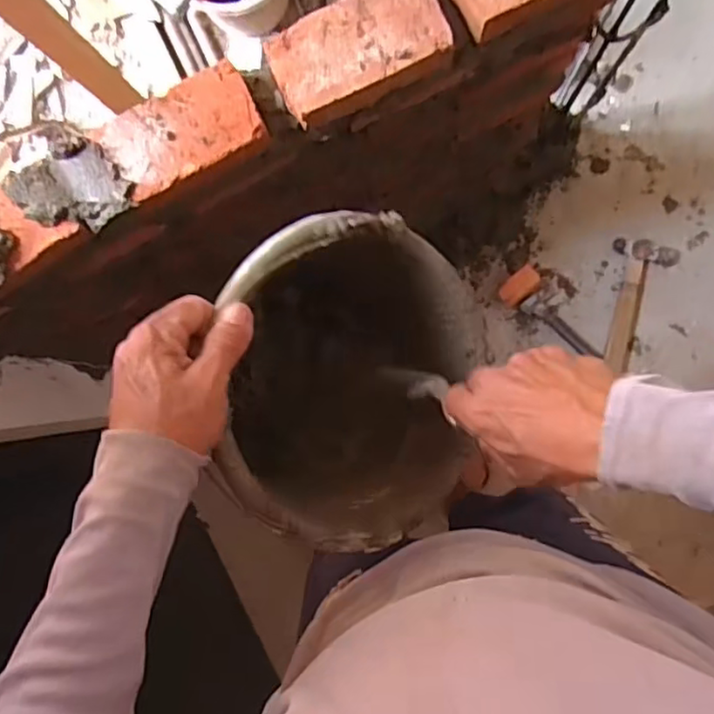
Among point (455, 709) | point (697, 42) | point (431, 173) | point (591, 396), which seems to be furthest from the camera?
point (697, 42)

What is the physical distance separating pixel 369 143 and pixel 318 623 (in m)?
0.498

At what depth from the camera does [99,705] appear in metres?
0.303

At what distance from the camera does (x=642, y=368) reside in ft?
3.792

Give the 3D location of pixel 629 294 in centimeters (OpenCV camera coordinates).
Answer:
(50.0, -11.4, 116.2)

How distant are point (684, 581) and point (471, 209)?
2.671ft

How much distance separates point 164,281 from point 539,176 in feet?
2.303

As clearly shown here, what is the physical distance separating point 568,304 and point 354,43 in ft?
2.527

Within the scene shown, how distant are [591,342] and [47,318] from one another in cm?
93.1

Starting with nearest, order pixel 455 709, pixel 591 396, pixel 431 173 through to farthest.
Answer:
pixel 455 709
pixel 591 396
pixel 431 173

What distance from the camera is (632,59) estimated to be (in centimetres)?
118.7

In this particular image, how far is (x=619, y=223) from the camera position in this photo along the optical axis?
1200 millimetres

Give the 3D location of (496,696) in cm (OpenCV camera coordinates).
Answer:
(5.3, 13.0, 23.4)

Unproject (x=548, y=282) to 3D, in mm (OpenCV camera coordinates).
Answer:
(363, -139, 1203)

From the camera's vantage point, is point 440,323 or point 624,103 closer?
point 440,323

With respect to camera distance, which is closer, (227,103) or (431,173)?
(227,103)

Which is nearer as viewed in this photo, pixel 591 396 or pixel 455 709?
pixel 455 709

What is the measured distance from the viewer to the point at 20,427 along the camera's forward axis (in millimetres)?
724

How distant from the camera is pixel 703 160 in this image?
1165 millimetres

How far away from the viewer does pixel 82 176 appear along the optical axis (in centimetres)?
59.0

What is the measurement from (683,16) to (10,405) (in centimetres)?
126.6

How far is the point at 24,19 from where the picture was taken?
79.3 centimetres

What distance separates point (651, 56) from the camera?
116.9 centimetres
